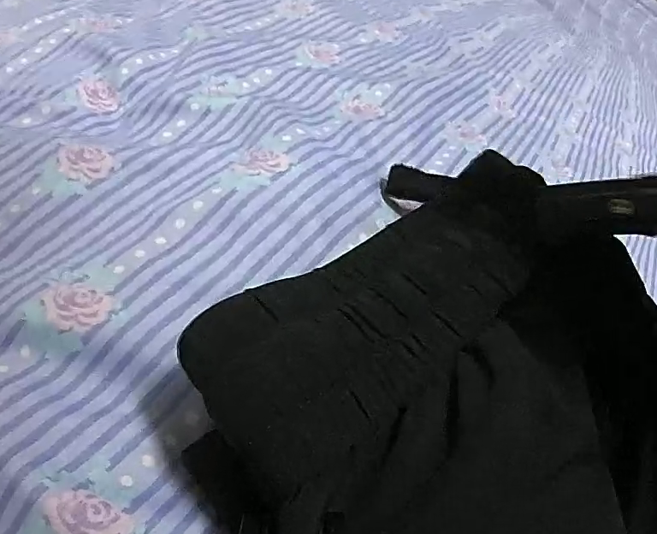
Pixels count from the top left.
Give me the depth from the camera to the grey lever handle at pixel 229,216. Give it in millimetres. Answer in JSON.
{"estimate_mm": null}
